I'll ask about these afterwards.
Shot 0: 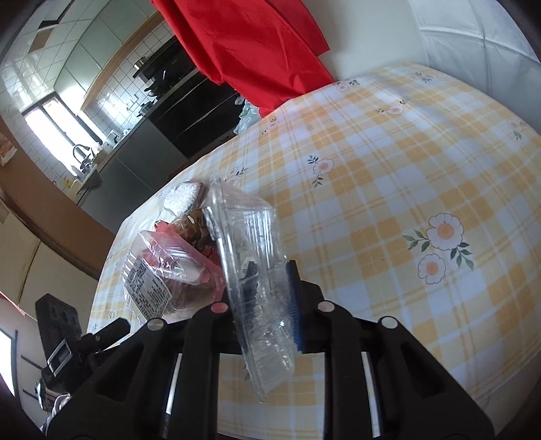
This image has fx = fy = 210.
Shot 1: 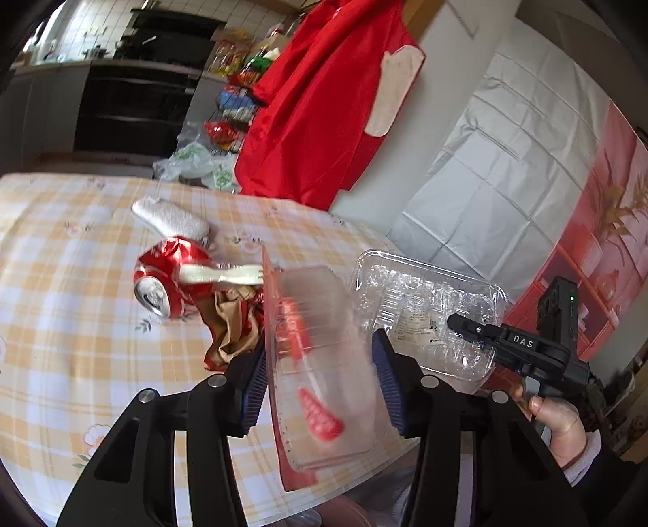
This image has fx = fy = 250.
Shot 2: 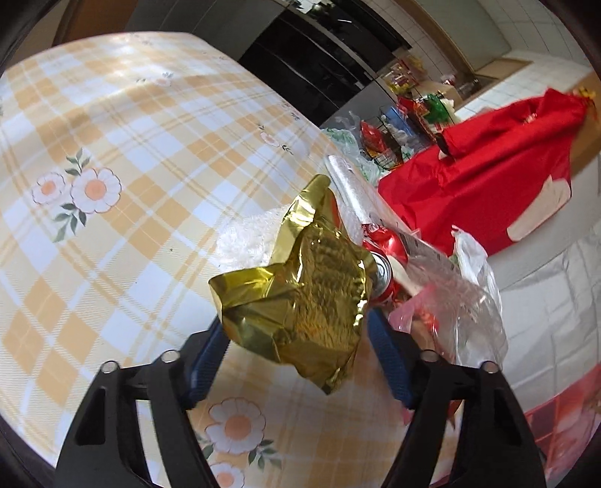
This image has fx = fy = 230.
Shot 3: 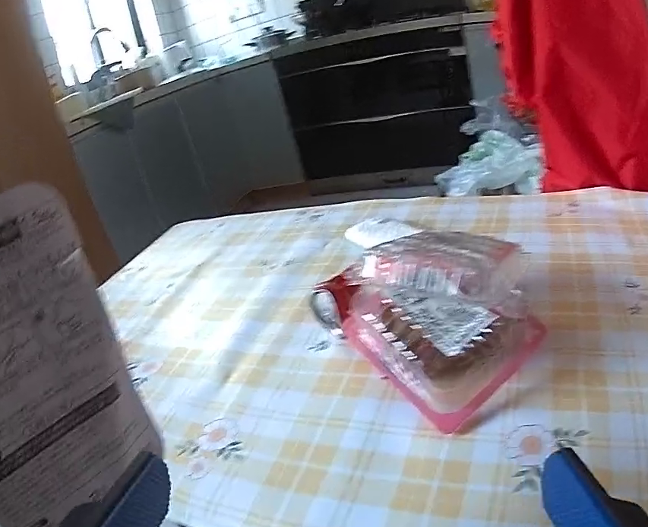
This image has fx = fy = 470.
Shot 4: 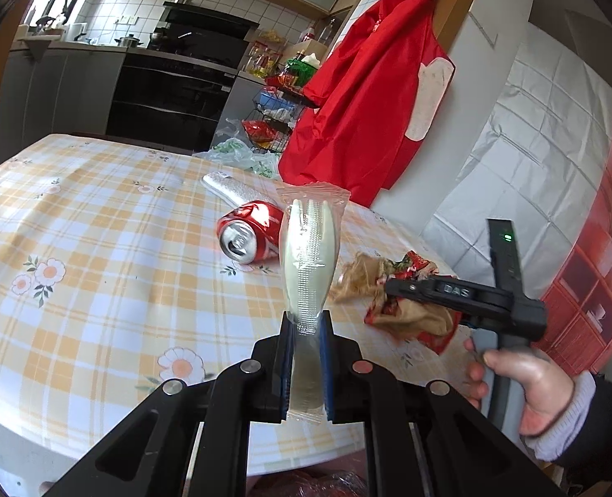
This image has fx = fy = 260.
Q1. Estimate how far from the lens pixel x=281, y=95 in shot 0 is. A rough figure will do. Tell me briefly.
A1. About 45 cm from the camera.

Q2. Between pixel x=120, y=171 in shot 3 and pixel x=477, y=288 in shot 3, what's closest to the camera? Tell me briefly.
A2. Pixel x=477, y=288 in shot 3 is in front.

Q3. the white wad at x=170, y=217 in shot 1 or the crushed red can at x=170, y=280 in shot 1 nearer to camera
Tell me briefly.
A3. The crushed red can is closer to the camera.

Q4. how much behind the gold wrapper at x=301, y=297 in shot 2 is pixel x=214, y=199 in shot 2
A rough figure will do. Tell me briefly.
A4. Close to 6 cm.

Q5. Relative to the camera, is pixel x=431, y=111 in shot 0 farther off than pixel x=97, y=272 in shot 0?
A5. no

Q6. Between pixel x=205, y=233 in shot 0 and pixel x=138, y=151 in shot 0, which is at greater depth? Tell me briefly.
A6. Pixel x=138, y=151 in shot 0, by depth.

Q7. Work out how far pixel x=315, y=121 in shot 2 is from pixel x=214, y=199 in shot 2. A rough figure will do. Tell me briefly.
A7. ~182 cm

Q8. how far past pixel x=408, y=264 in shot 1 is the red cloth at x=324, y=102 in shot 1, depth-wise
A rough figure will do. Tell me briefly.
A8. The red cloth at x=324, y=102 in shot 1 is farther by 20 cm.

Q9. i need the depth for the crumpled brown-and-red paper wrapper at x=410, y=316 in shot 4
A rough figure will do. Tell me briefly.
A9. 23 cm.

